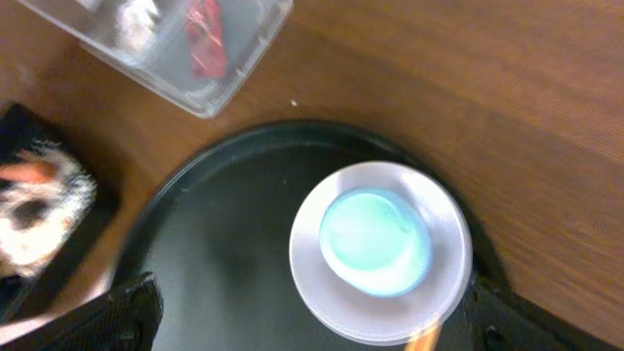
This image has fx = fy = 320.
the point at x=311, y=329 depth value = 258 mm
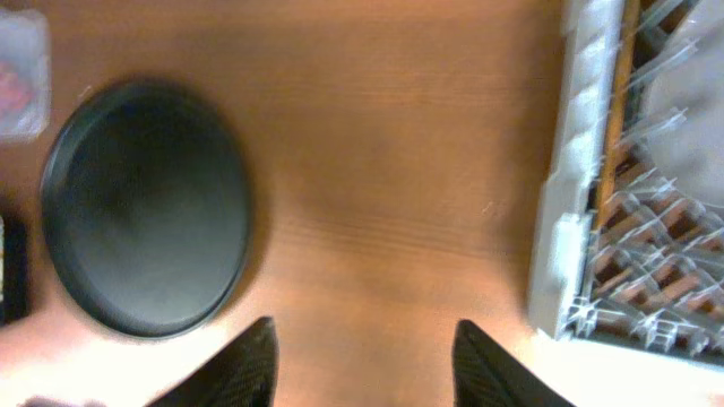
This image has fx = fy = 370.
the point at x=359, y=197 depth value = 446 mm
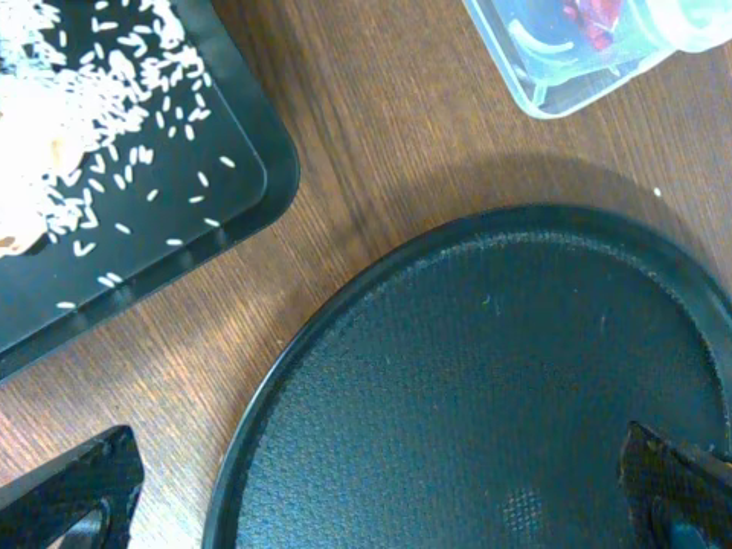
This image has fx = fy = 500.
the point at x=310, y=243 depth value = 246 mm
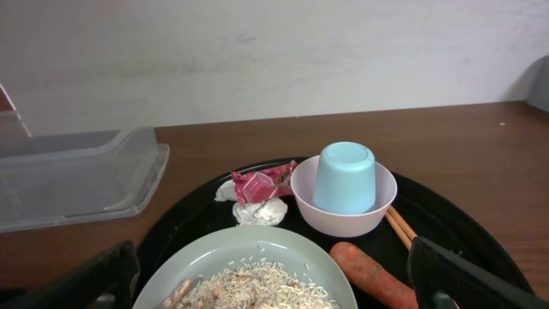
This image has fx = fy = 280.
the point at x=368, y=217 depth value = 284 mm
